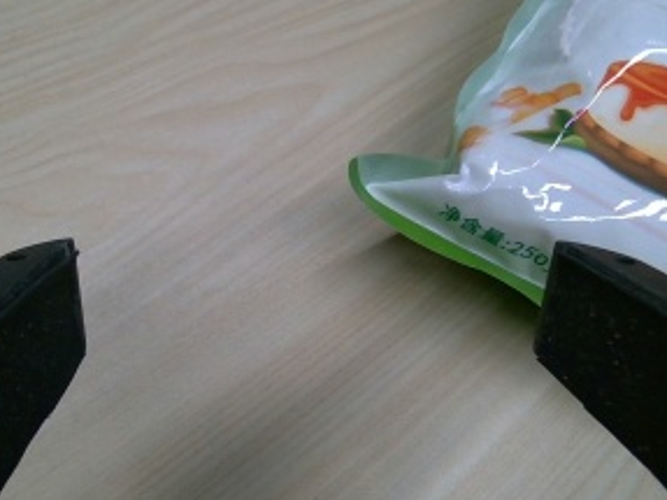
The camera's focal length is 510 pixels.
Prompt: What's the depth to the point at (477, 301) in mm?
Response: 170 millimetres or so.

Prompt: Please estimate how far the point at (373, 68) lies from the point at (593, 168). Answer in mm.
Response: The distance is about 98 millimetres.

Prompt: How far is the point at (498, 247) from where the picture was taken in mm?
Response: Estimated at 149 millimetres.

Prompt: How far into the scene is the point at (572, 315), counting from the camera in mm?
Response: 92 millimetres or so.

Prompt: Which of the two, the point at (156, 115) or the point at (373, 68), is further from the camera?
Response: The point at (373, 68) is more distant.

